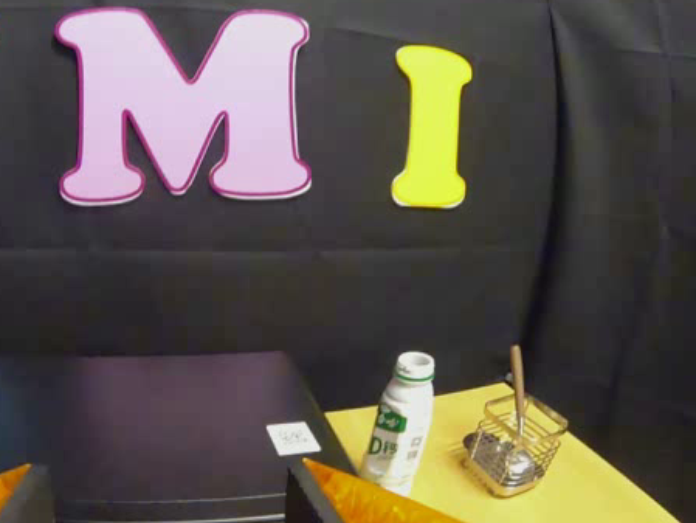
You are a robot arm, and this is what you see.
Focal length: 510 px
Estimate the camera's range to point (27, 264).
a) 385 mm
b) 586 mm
b
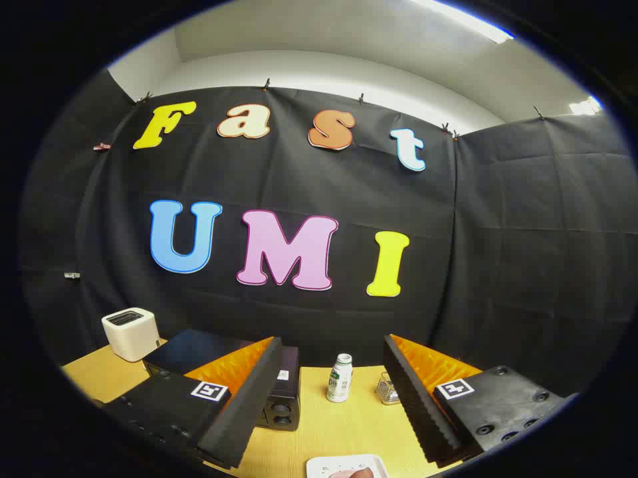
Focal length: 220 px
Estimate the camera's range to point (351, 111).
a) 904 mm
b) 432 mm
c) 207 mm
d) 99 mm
a
